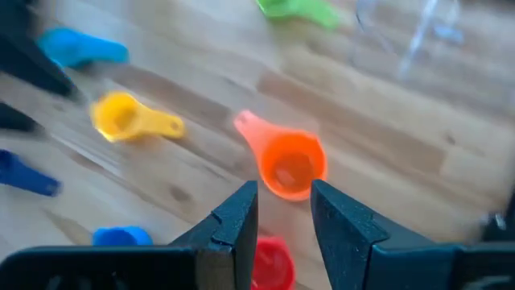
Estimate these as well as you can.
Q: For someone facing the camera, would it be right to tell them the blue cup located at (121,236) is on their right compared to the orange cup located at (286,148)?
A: yes
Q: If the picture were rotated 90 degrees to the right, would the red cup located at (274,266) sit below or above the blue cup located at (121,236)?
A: below
